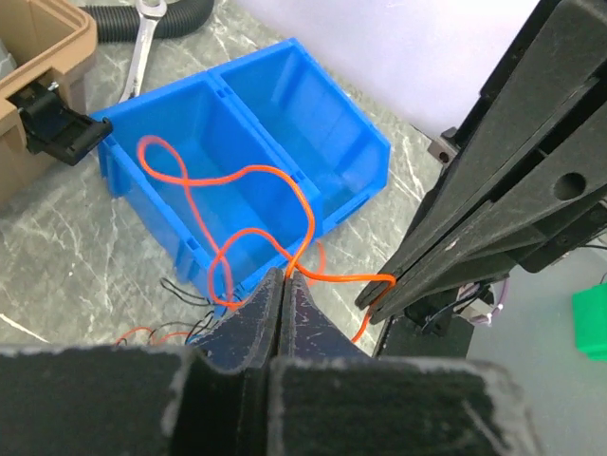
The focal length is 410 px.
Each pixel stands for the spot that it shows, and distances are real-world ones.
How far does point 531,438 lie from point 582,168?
12.3cm

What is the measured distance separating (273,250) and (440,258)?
0.411m

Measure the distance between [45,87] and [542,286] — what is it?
75.5 cm

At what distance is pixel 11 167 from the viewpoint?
1.352 feet

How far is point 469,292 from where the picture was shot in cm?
61.7

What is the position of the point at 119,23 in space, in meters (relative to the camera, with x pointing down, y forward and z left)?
(-0.286, 0.570, 0.257)

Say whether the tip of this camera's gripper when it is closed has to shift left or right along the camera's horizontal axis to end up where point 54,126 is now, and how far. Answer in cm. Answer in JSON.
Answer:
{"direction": "left", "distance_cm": 22.4}

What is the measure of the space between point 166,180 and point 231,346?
47.4 centimetres

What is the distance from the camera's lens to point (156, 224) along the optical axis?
45.9 cm

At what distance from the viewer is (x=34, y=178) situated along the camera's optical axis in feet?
1.526

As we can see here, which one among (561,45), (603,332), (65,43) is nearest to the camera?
(561,45)

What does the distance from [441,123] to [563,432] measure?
53.8 cm

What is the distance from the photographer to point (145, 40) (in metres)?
0.563

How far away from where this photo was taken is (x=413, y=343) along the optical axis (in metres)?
0.562

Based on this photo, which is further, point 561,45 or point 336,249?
point 336,249

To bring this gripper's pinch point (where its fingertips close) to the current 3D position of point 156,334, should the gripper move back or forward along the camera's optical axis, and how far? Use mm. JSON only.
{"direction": "forward", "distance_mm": 305}

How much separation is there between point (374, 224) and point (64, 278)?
417 mm

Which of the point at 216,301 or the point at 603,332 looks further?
the point at 603,332

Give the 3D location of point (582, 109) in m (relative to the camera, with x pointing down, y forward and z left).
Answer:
(-0.038, 0.130, -0.090)

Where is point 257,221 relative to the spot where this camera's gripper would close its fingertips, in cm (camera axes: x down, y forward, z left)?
(-2.7, 40.5, 5.6)

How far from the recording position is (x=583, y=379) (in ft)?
2.117

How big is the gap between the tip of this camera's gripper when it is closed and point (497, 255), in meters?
0.093

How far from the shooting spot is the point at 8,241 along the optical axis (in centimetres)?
43.9

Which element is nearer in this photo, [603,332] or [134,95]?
[134,95]

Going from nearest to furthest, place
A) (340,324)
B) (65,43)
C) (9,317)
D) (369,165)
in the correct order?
(65,43), (9,317), (340,324), (369,165)

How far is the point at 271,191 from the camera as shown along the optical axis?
505mm

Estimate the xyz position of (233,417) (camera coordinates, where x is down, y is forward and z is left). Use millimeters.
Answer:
(24, 51, 9)
